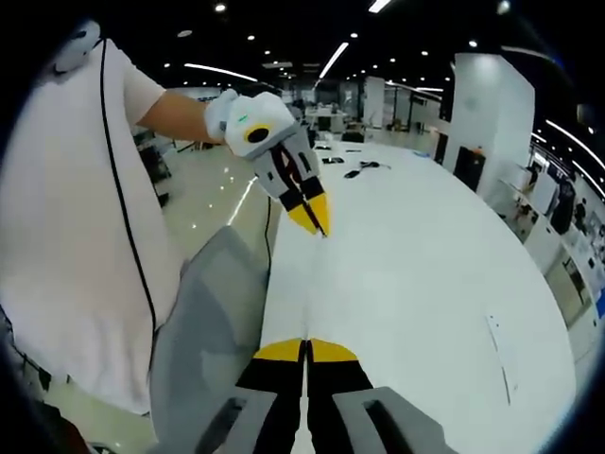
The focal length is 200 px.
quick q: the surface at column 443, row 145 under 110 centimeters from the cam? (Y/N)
N
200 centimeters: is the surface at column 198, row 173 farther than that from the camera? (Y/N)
Y
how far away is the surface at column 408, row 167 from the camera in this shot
approx. 110.5 centimeters
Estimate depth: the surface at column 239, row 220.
approx. 230.3 centimeters
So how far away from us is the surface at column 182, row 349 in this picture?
approx. 23.0 centimeters
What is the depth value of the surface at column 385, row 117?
approx. 489.8 centimeters
